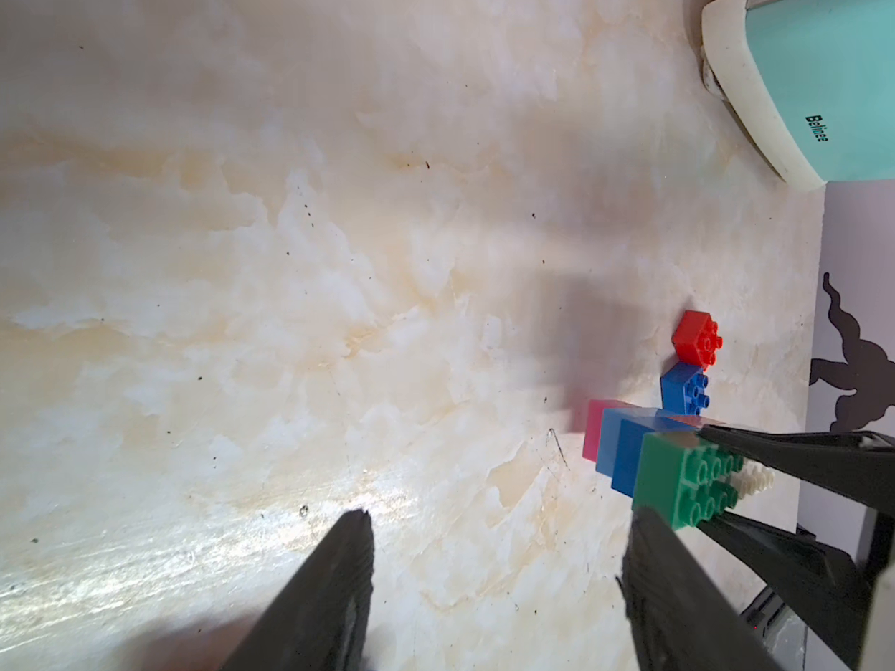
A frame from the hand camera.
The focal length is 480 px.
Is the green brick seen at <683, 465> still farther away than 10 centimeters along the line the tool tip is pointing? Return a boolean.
False
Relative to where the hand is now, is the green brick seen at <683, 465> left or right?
From what I can see, right.
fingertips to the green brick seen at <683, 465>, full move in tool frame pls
The gripper should go 7.8 centimeters to the right, 6.9 centimeters down and 8.0 centimeters forward.
